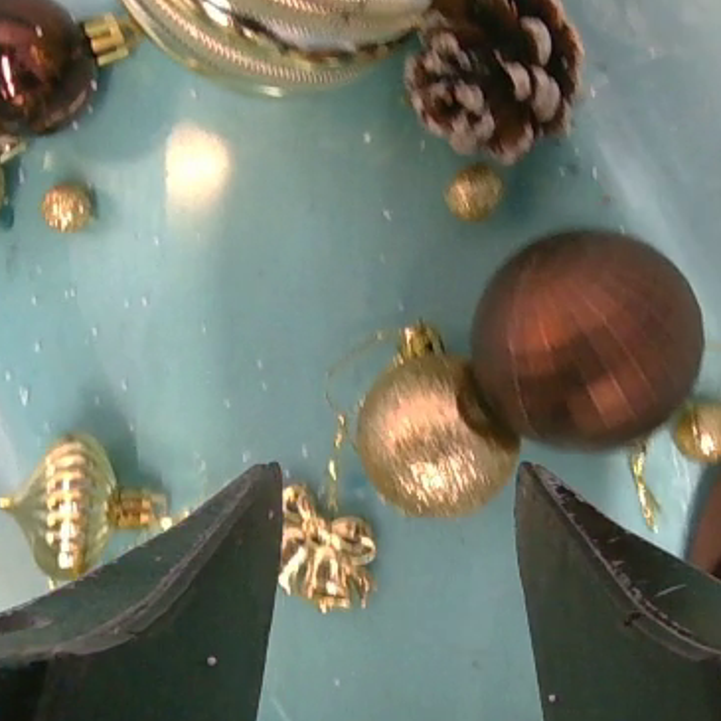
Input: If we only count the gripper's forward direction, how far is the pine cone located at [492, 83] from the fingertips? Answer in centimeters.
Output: 7.0
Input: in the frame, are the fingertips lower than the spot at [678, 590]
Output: no
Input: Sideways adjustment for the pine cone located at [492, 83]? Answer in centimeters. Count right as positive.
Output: 2.0
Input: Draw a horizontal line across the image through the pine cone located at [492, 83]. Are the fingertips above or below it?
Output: below
